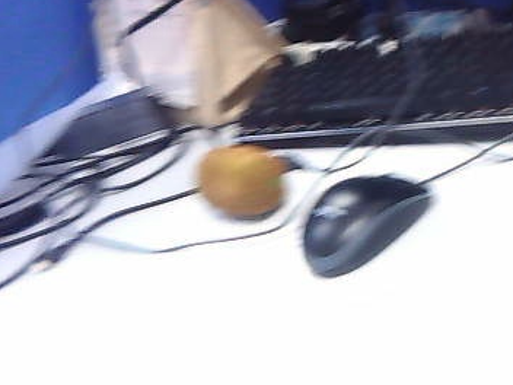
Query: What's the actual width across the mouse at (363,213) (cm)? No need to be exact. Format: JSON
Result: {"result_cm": 6}
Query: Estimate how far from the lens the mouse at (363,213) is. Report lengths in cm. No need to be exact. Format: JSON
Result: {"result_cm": 42}
